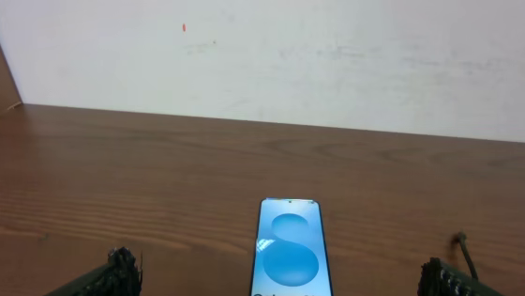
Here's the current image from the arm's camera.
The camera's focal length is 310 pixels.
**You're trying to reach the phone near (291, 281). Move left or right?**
My answer: right.

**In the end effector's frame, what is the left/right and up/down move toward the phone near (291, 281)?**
Move the gripper 1.1 cm to the right and 14.6 cm down.

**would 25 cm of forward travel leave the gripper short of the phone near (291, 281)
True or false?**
false

